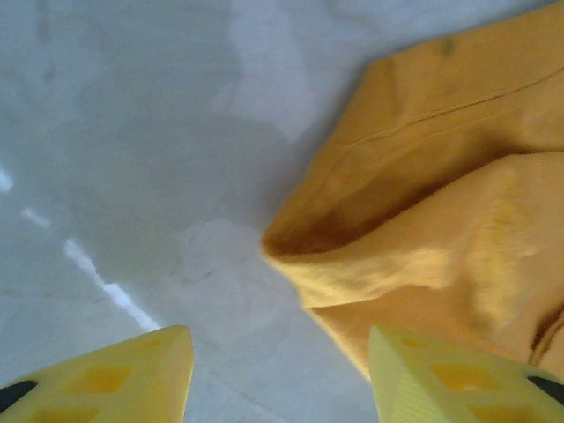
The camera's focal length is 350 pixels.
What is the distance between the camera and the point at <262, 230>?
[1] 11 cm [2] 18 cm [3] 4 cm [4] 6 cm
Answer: [1]
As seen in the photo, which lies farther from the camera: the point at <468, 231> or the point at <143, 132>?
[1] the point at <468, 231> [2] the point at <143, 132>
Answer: [1]
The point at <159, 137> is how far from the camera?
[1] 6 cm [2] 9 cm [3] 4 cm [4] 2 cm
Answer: [2]
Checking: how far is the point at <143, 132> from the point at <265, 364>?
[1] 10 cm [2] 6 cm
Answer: [1]
